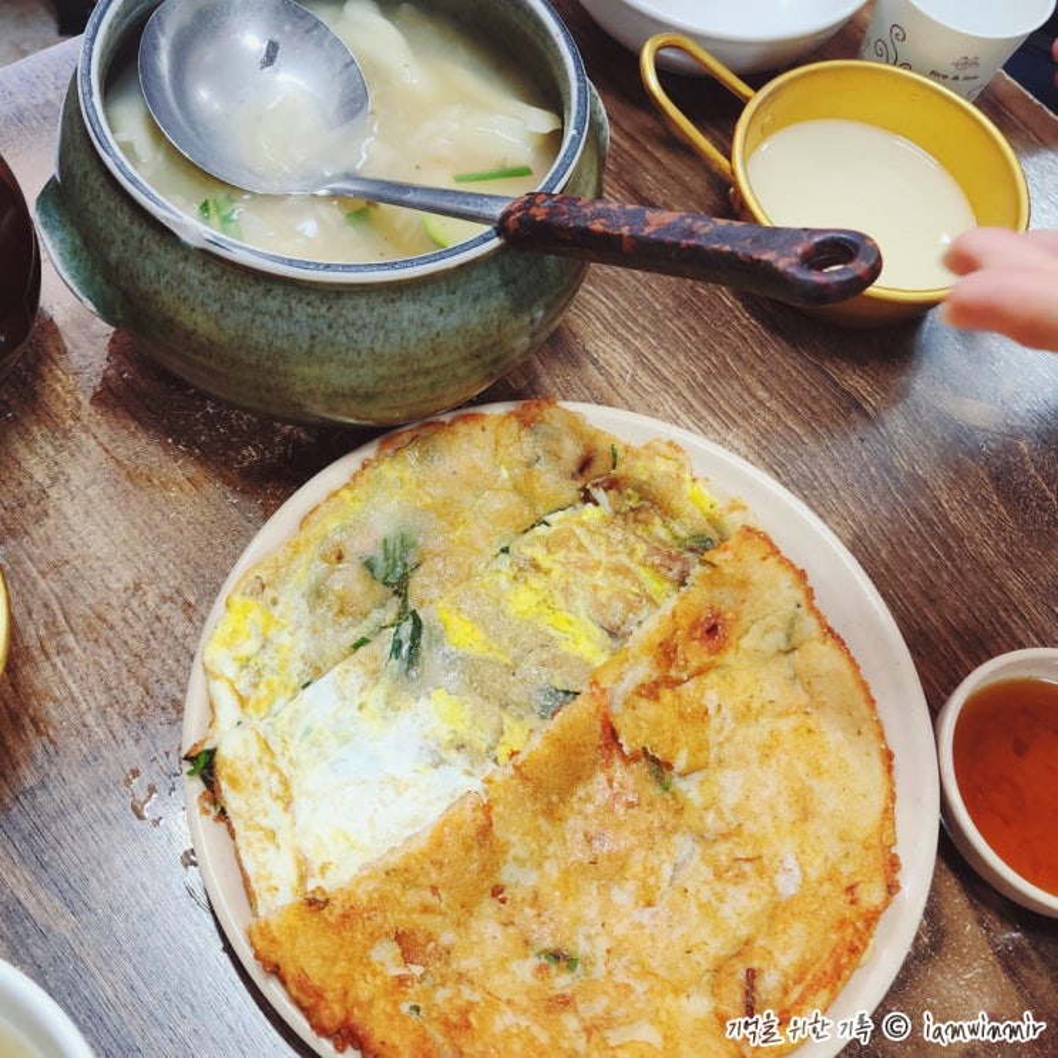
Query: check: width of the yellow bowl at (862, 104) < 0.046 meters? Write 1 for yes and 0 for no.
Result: 0
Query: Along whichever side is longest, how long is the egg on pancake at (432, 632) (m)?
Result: 0.202
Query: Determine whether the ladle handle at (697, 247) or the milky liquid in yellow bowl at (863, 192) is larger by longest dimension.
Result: ladle handle
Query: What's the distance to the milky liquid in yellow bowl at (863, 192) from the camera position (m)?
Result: 0.674
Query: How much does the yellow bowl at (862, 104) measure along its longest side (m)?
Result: 0.169
